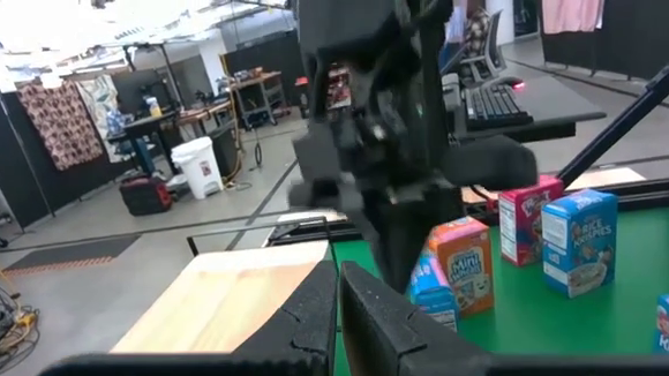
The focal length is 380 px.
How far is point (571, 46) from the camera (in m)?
5.222
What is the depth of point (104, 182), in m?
5.846
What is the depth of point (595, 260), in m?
0.465
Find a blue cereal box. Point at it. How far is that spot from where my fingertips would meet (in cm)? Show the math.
Where the fingertips would meet: pixel (337, 276), depth ~ 11.0 cm
Blue cereal box: pixel (580, 215), depth ~ 43.8 cm
Forward = object depth - fingertip depth = 43.8 - 11.0 = 32.8 cm
Right of the fingertips ~ 31.9 cm
Down from the fingertips ~ -1.5 cm
Straight-line distance = sqrt(forward**2 + right**2 + down**2) = sqrt(32.8**2 + 31.9**2 + (-1.5)**2) = 45.8 cm
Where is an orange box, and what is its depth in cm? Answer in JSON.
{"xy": [459, 246], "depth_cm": 45.7}
